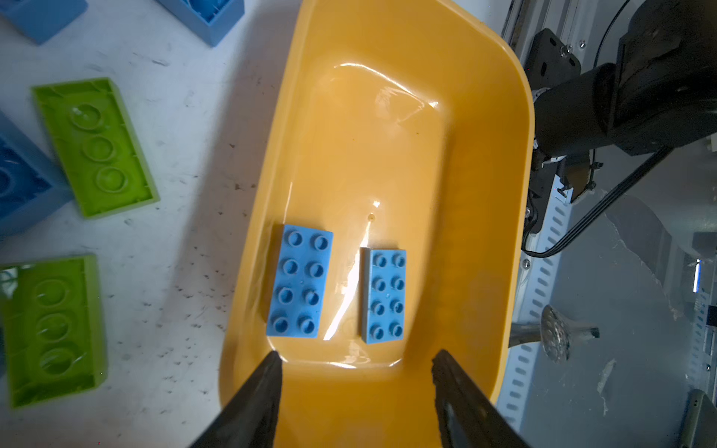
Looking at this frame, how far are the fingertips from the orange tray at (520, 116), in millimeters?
Distance from the claw tips to the orange tray at (520, 116) is estimated at 185 mm.

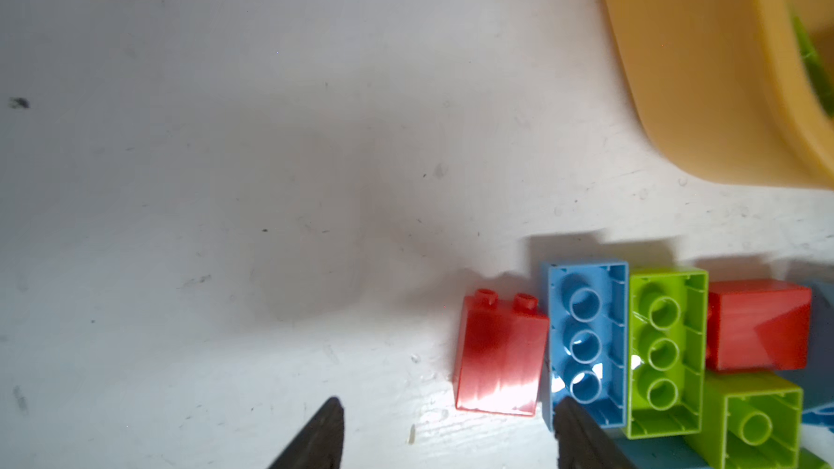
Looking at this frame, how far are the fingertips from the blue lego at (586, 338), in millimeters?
Distance from the claw tips to the blue lego at (586, 338) is estimated at 70 mm.

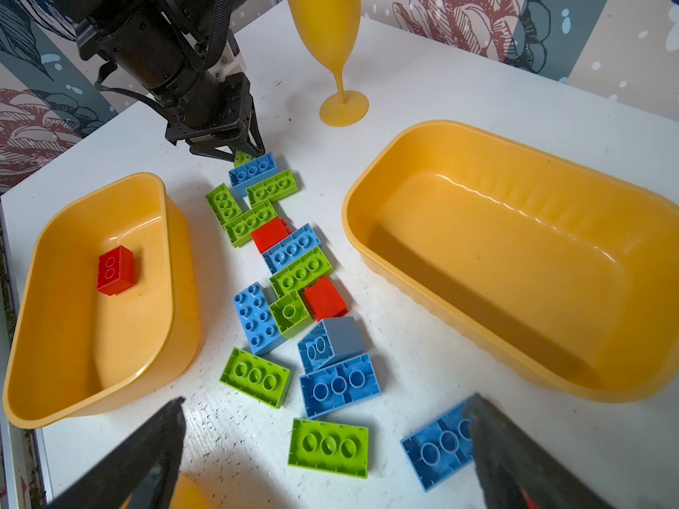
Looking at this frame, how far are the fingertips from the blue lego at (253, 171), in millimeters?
Distance from the claw tips to the blue lego at (253, 171) is estimated at 342 mm.

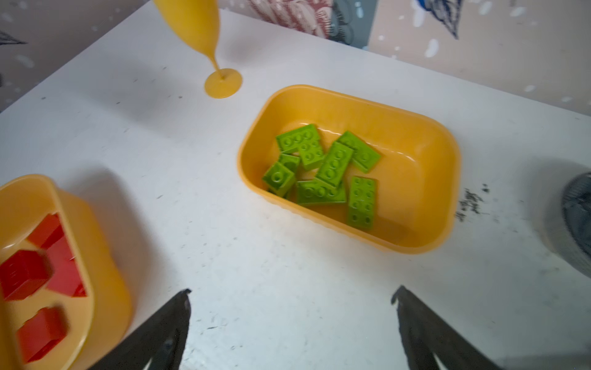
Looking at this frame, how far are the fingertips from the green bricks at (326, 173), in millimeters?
Distance from the claw tips to the green bricks at (326, 173) is estimated at 197 mm.

